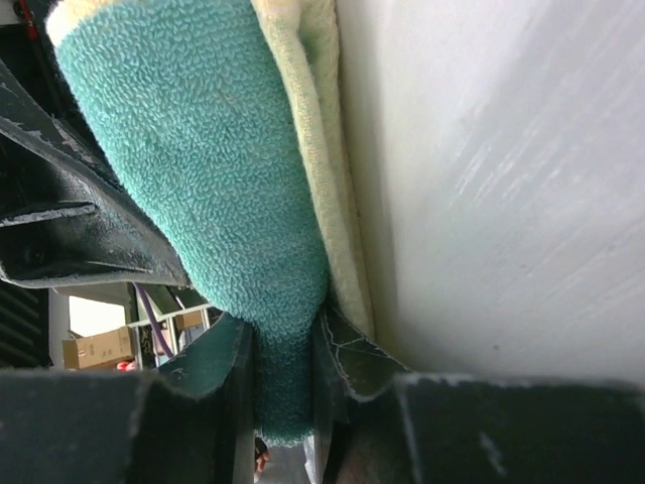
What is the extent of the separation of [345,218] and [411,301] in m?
0.024

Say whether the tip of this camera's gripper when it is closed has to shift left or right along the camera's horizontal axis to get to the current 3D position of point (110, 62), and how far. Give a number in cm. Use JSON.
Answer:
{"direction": "left", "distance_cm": 2.8}

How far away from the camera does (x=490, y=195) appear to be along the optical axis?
0.055 meters

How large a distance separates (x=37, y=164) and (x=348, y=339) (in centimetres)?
11.4

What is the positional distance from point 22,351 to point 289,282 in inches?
154.90

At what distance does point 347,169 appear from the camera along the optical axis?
10.2 centimetres

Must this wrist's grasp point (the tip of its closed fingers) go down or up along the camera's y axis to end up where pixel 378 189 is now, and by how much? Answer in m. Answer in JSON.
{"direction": "up", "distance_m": 0.028}

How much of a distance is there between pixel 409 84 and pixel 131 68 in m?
0.052

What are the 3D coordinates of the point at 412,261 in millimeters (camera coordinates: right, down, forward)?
(17, 4, 85)

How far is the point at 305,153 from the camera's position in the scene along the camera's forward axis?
9.1 cm

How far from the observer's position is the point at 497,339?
2.45 inches

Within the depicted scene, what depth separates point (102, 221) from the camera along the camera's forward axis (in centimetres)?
12.6

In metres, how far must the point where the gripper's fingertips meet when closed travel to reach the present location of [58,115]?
0.112

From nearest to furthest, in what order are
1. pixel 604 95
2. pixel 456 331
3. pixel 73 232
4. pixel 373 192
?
pixel 604 95
pixel 456 331
pixel 373 192
pixel 73 232

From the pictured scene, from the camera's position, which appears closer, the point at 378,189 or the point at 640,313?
the point at 640,313

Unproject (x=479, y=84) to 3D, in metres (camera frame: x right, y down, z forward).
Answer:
(0.018, -0.019, 0.053)

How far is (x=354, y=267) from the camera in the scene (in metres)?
0.105

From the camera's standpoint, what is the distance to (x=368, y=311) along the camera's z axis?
0.112 m

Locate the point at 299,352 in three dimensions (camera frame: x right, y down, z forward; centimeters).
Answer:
(-0.6, 2.8, 10.9)

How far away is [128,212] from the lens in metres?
0.118

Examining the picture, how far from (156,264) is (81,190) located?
3.4 centimetres

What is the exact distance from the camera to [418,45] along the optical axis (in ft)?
0.214

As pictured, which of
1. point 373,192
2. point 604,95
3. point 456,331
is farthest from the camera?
point 373,192

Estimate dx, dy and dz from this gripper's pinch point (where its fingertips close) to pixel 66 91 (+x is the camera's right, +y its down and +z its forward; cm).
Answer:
(-8.7, -7.6, 1.3)

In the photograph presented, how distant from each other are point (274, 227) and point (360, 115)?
0.098 feet

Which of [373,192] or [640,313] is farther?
[373,192]
